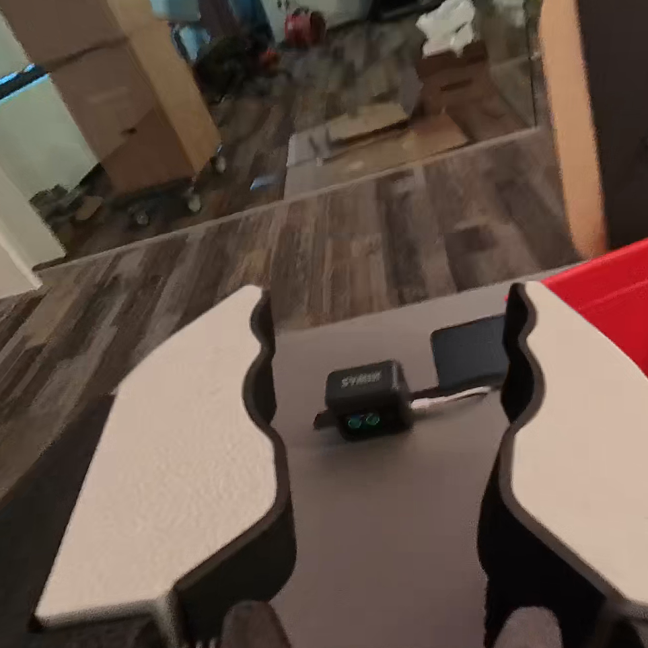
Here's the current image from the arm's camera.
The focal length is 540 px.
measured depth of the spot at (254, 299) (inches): 5
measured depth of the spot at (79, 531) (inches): 3
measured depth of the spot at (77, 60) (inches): 113
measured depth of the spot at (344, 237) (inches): 97
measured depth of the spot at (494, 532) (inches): 3
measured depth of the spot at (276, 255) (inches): 100
